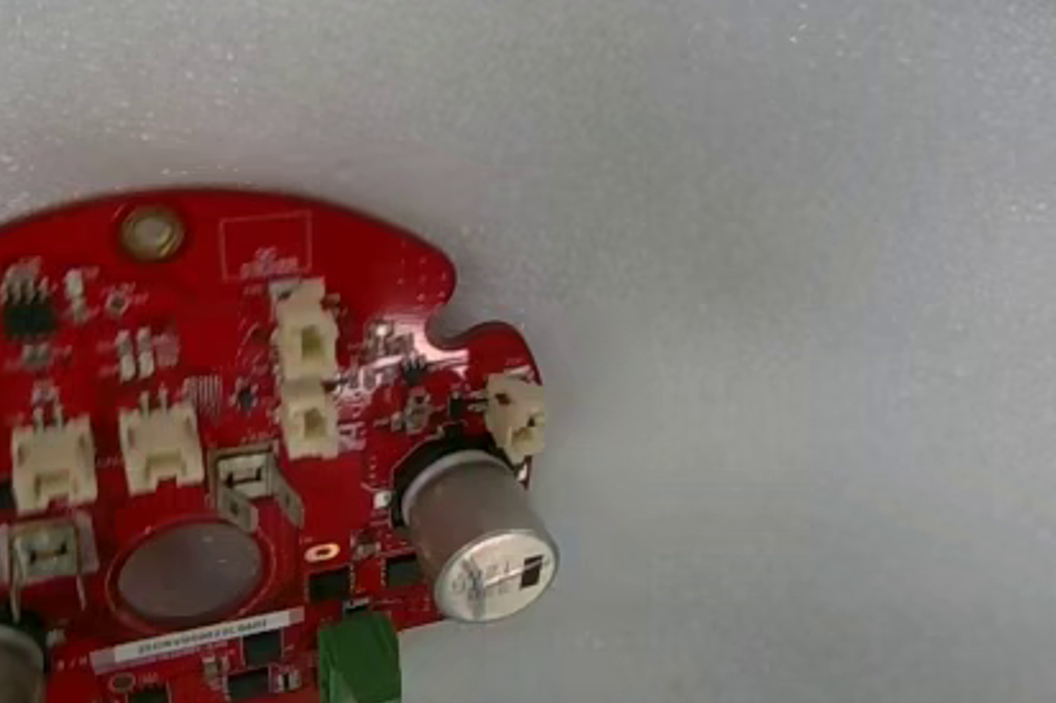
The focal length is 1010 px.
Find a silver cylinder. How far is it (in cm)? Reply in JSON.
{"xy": [479, 540], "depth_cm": 11.7}
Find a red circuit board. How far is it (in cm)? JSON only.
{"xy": [205, 323], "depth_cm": 11.2}
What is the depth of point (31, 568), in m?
0.12
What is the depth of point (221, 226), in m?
0.11
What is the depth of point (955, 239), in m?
0.13
